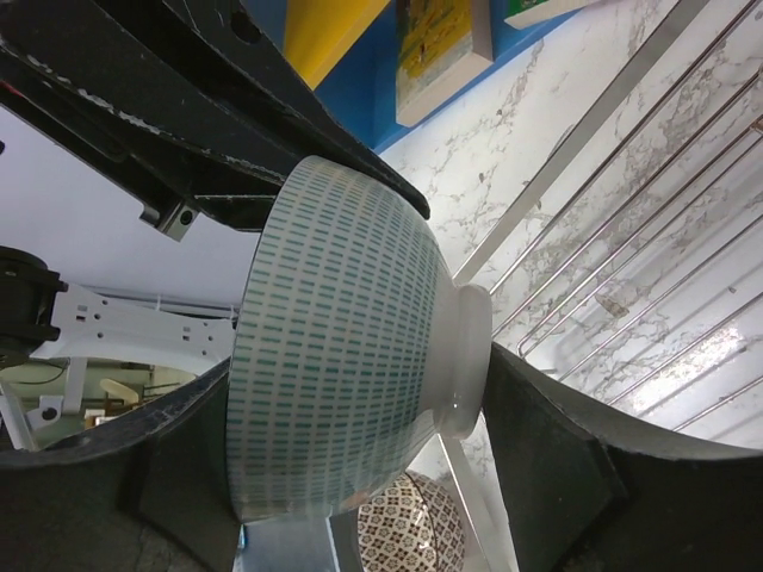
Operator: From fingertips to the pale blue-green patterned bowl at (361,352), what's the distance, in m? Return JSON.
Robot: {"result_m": 0.04}
